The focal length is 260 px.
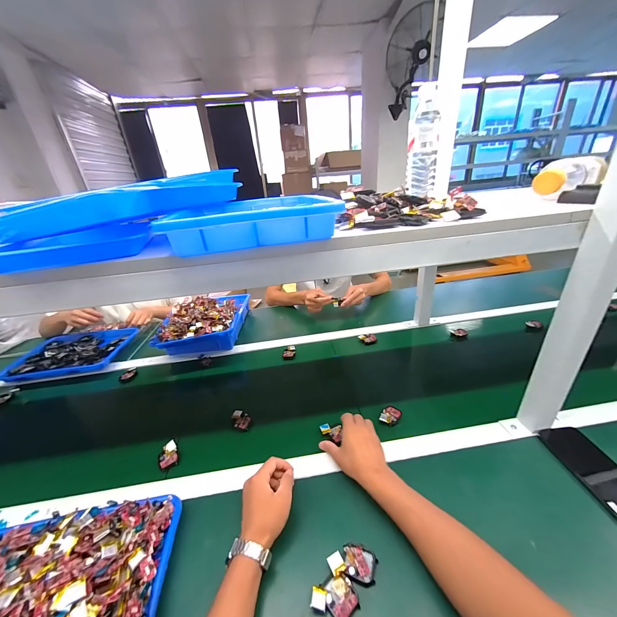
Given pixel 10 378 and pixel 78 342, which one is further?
pixel 78 342

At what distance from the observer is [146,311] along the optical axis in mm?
1035

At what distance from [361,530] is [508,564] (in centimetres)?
18.0

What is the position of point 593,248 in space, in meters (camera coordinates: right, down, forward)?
(0.408, -0.086, 0.375)

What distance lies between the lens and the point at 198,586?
37.3cm

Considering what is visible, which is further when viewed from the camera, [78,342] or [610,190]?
[78,342]

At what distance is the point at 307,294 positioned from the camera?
38.23 inches

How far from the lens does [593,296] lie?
39.3cm

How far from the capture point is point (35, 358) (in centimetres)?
82.3

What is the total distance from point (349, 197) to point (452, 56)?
49.7cm

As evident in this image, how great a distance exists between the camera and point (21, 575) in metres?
0.328

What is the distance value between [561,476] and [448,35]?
91.3 cm

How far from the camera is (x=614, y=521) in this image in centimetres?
37.6

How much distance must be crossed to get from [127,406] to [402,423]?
3.054ft

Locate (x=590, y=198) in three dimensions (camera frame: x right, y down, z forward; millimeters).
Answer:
(406, -158, 376)

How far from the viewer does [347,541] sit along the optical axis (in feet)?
1.253

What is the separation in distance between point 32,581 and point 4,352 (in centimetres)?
103.2

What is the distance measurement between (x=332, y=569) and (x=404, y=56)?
2635 mm

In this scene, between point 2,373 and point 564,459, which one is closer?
point 564,459

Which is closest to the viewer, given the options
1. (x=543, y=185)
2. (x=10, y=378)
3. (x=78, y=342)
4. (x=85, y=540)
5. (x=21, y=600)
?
(x=21, y=600)

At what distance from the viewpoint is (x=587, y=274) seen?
0.389 meters

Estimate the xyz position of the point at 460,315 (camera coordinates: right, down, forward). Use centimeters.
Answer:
(49.4, 2.4, 84.9)

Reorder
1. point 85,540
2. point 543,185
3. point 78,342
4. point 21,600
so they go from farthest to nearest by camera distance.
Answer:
1. point 78,342
2. point 543,185
3. point 85,540
4. point 21,600
